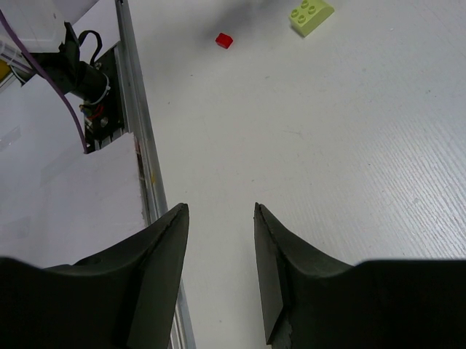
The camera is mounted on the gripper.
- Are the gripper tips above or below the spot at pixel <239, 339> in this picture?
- Above.
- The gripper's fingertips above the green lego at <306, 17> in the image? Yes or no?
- No.
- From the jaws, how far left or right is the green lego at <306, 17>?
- Right: 10 cm.
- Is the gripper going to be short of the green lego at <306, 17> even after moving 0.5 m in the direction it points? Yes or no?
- No.
